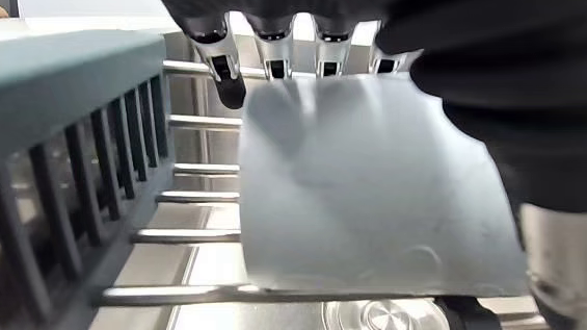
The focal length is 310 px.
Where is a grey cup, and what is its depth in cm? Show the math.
Location: (368, 182)
Endpoints: (382, 74), (382, 294)
Span in pixels = 294 − 74 = 220 px
Physical span ≈ 7.9 cm
Depth = focal length × physical span / span in pixels = 310 × 7.9 / 220 = 11.1 cm
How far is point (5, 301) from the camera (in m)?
0.071
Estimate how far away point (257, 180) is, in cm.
10.3
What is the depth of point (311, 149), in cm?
10.8
